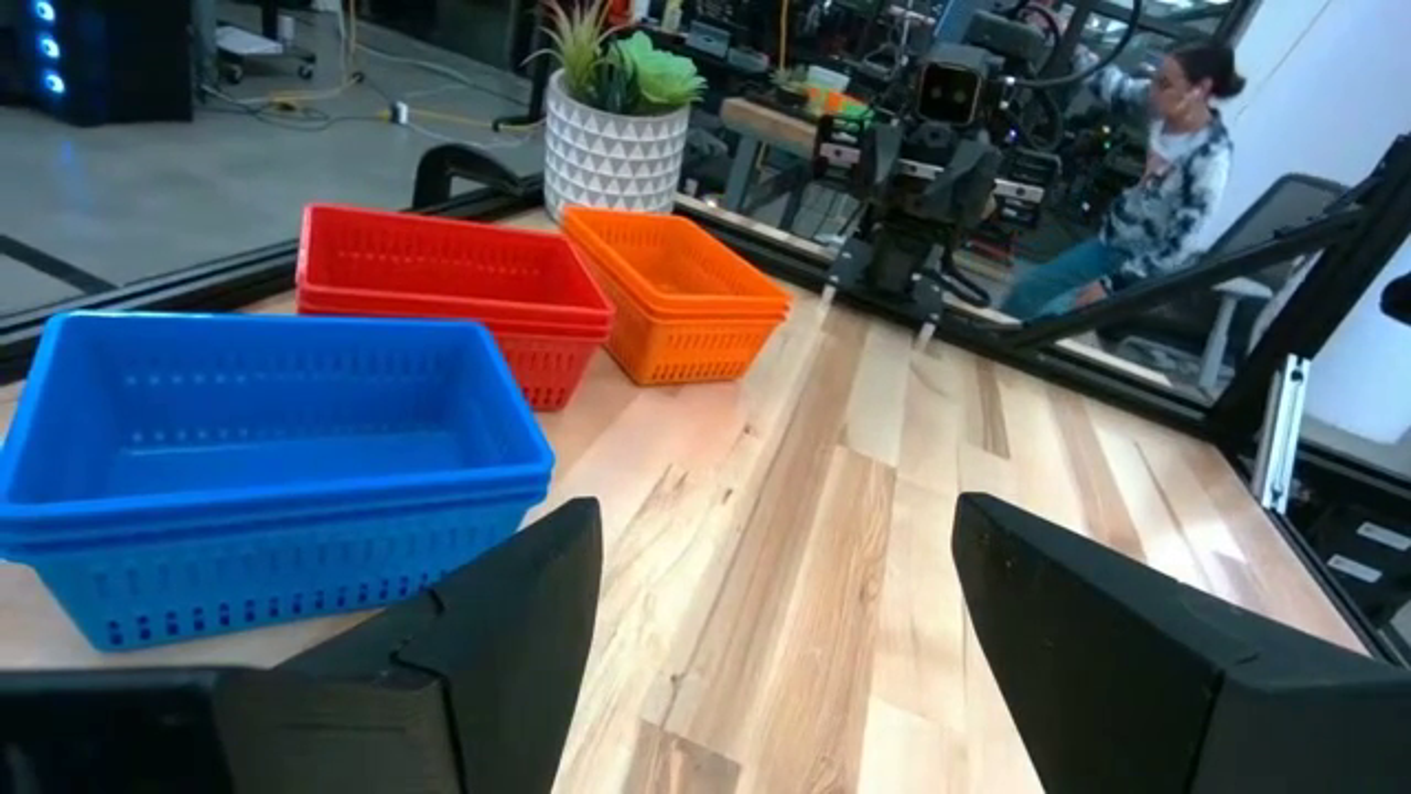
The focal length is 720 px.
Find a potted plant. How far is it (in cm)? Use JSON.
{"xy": [625, 87], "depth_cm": 65.4}
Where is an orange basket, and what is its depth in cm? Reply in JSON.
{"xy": [673, 265], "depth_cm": 59.9}
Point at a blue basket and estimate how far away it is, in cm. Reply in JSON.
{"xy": [267, 466], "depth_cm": 30.1}
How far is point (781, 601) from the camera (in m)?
0.347
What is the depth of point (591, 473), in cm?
39.1
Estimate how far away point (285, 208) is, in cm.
289.6
